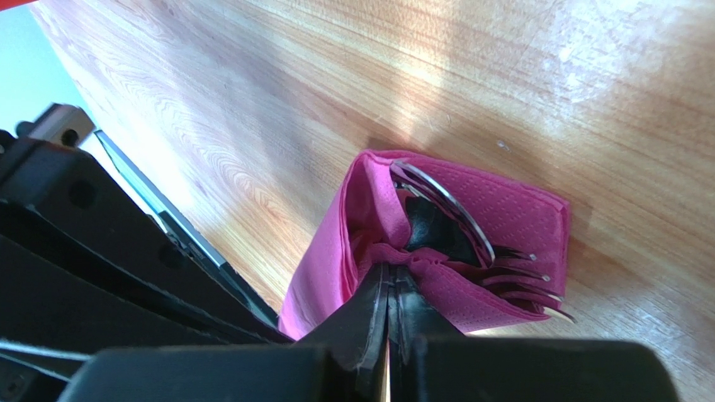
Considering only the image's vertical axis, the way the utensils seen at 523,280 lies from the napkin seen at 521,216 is down.
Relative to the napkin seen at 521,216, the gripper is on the left.
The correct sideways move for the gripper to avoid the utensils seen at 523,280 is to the left.
